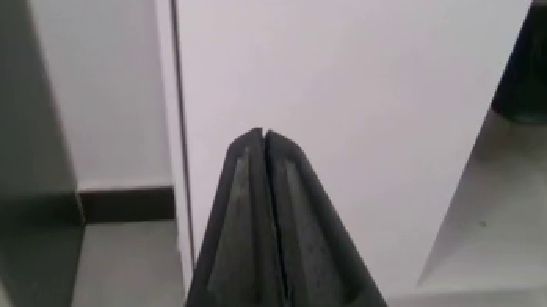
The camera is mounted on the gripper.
please estimate depth for the surface at column 353, row 33
Report lengths in cm. No need to be exact. Leave out the unit. -> 41
Tell me by how much the surface at column 54, row 184 is farther from the camera than the surface at column 373, row 74. Report lengths in cm. No need to be exact. Leave out the unit. -> 28
What depth does the camera see the surface at column 380, row 11 at (cm)? No need to be exact. Leave out the unit. -> 41
I'd like the distance from the camera to the surface at column 41, row 149. Report lengths in cm. No need to be exact. Leave out the unit. -> 67
State how much farther from the camera the surface at column 355, row 158 is than the surface at column 218, row 54. Report lengths in cm. No need to be exact. Leave out the unit. -> 9
What's the spatial distance between the surface at column 373, row 74 and the surface at column 380, row 11 (cm)? No need to be exact. Leave out the unit. -> 6
In the actual world, the surface at column 41, row 149 is how far from the surface at column 355, row 158 (cm)? No need to be exact. Leave out the unit. -> 43
